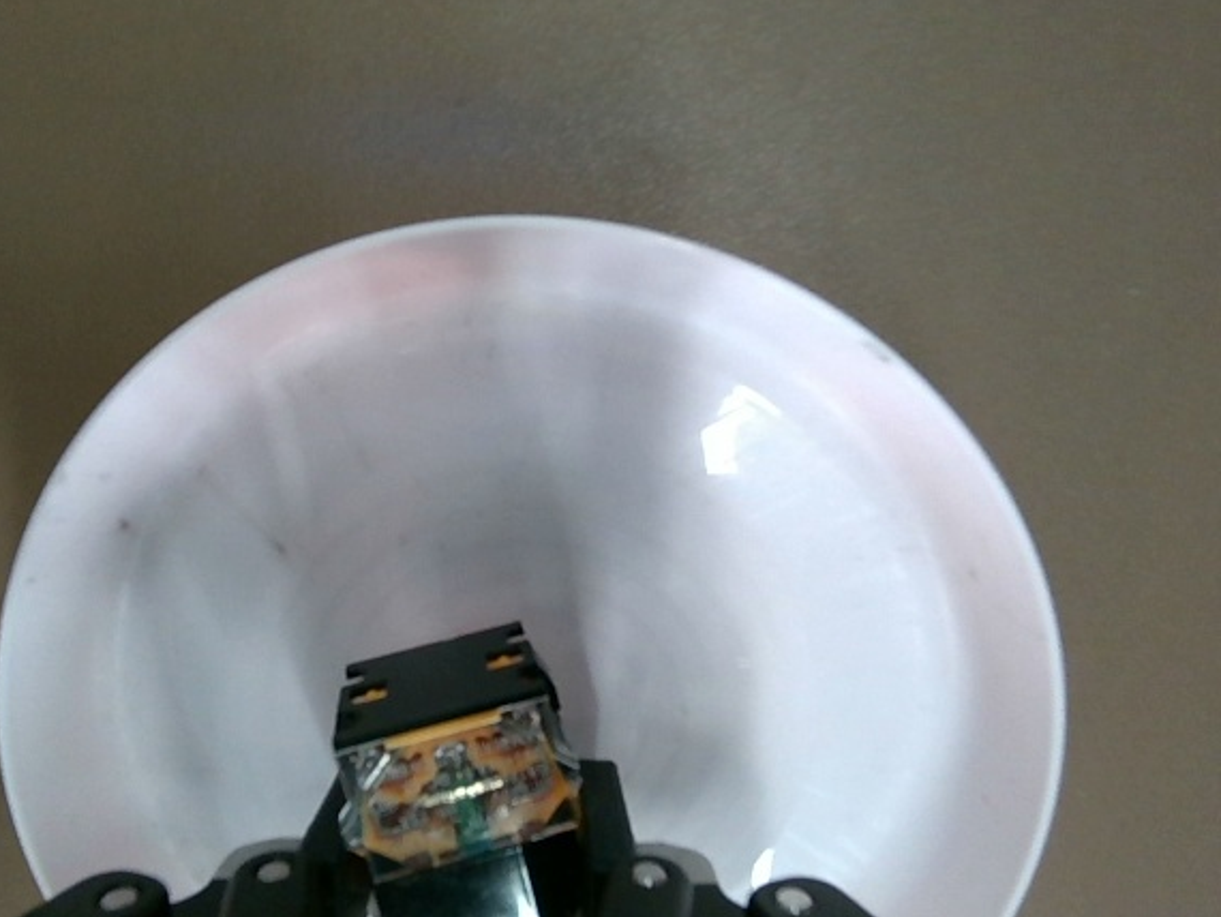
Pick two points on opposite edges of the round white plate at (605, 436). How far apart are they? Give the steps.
Physical span ≈ 17.3 cm
Opposite edges: (28, 528), (1056, 627)
Span in pixels = √((1056 - 28)² + (627 - 528)²) = 1033 px
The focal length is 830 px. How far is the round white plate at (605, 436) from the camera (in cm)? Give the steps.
Distance = focal length × physical span / span in pixels = 830 × 17.3 / 1033 = 13.9 cm
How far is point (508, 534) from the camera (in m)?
0.15
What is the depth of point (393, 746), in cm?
12.7
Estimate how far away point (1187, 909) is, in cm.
17.3
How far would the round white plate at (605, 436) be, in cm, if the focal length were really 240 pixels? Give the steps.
Distance = focal length × physical span / span in pixels = 240 × 17.3 / 1033 = 4.0 cm
